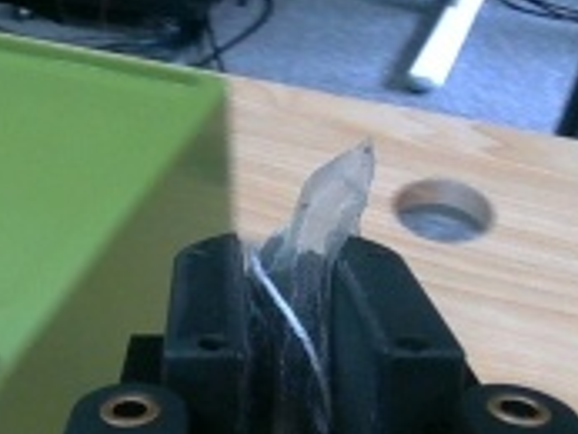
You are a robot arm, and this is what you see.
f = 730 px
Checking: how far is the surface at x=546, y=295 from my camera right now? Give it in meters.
0.340
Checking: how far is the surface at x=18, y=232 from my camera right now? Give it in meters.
0.181
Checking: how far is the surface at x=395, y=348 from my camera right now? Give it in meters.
0.077
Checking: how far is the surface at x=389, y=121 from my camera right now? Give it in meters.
0.442
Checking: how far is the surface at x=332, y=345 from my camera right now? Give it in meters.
0.090
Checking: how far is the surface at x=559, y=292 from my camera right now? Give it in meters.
0.341
